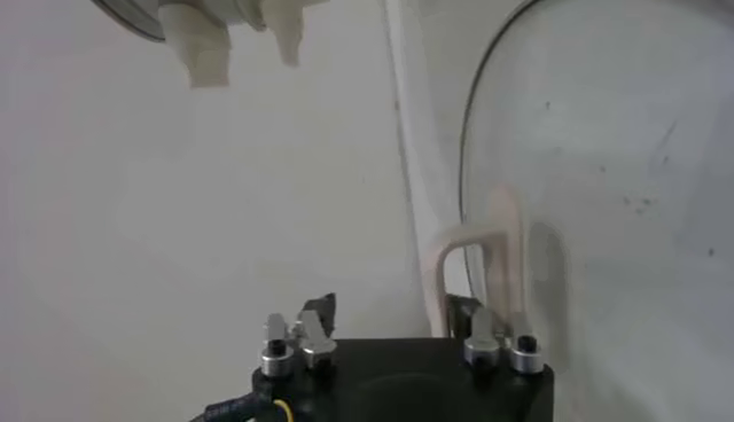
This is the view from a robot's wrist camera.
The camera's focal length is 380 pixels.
what is distance of the spot at (381, 280) to the camera
In mm, please.
=> 641 mm.
how far past the spot at (704, 41) is the spot at (343, 53), depth-wise
In mm, please.
=> 447 mm.
What distance is the spot at (384, 138) from the camera at in mm?
=> 584 mm.
depth of the spot at (521, 130)
In mm, please.
=> 207 mm.
